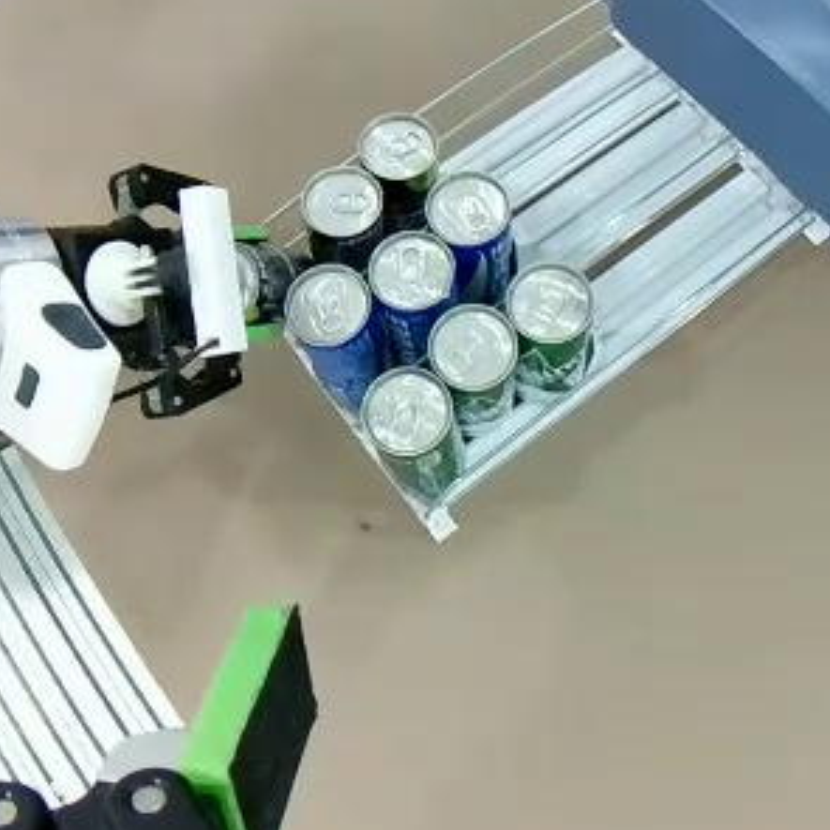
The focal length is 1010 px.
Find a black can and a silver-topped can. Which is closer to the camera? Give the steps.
Black can: pixel (341, 201), depth ≈ 62.3 cm
Silver-topped can: pixel (409, 420), depth ≈ 56.2 cm
Compare the depths: 56.2 < 62.3
Closer: silver-topped can
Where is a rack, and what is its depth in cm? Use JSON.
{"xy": [634, 189], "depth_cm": 76.4}
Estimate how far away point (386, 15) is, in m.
0.816
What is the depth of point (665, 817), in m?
0.628
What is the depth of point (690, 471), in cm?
70.2
